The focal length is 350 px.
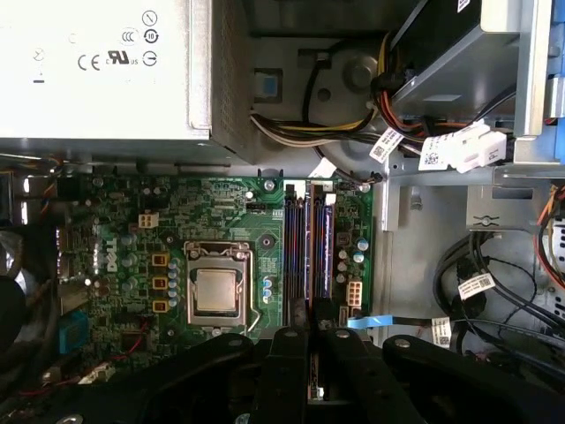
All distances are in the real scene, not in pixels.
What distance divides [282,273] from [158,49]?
0.188 metres

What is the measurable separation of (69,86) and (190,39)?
0.046 m

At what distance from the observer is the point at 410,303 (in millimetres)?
290

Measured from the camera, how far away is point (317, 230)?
26.2 cm

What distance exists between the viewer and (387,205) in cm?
27.1

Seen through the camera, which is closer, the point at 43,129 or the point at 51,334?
the point at 43,129

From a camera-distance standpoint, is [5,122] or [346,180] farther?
[346,180]

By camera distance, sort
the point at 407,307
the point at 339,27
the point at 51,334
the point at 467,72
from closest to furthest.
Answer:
the point at 467,72, the point at 51,334, the point at 339,27, the point at 407,307

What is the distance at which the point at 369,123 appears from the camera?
0.869ft

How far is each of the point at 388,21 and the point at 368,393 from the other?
0.751 feet

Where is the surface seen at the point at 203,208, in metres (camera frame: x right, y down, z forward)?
(-0.061, -0.006, 0.268)

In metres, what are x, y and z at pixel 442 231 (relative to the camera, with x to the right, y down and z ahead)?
(0.131, 0.013, 0.284)

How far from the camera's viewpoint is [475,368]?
0.305 feet

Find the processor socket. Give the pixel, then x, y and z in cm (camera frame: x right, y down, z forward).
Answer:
(214, 292), at (-5.3, 5.9, 26.9)

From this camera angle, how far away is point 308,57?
26.7 centimetres

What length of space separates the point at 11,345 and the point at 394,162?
0.272 meters

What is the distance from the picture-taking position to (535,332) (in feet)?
0.894

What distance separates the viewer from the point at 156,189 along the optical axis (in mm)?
257
